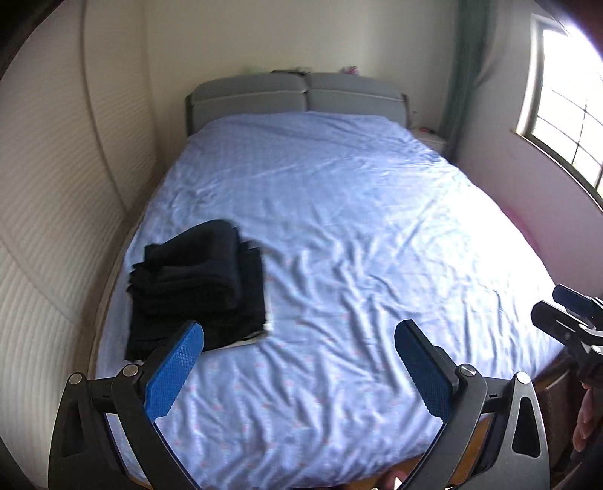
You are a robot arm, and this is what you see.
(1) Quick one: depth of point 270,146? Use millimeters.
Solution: 1108
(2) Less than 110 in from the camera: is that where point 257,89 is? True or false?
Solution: True
